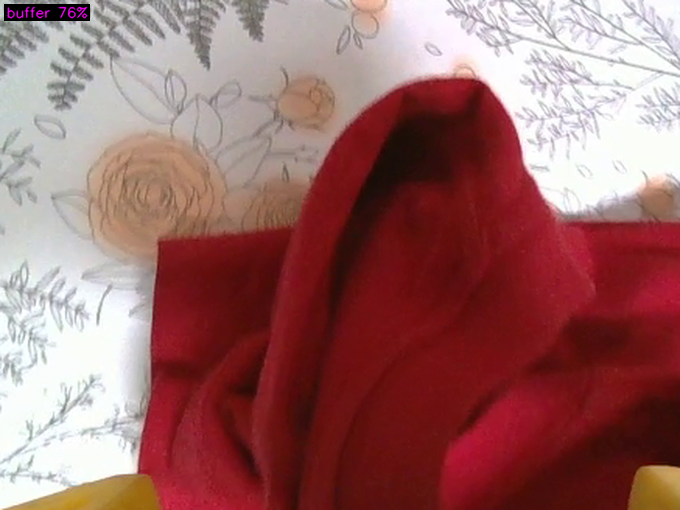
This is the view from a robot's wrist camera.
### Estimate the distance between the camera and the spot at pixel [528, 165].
21.7 centimeters

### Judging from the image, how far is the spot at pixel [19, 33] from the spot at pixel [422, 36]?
12.7 centimeters

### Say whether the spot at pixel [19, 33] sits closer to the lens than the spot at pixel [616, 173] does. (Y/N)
Y

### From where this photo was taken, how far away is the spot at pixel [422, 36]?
21.4 centimeters

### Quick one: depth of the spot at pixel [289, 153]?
20.0 centimeters

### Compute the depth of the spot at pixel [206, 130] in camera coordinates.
19.6 centimeters

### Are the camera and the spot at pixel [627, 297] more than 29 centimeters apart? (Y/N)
N

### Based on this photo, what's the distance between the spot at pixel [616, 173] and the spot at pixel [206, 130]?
15.0 centimeters

